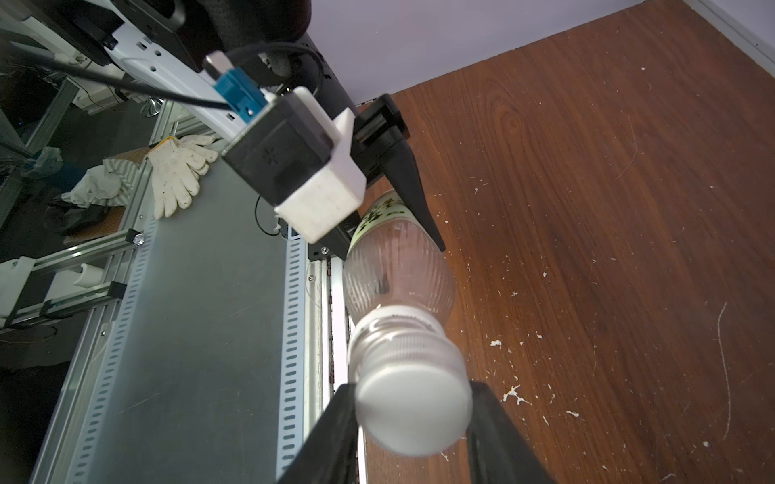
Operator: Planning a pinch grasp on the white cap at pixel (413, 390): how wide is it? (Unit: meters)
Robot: 0.035
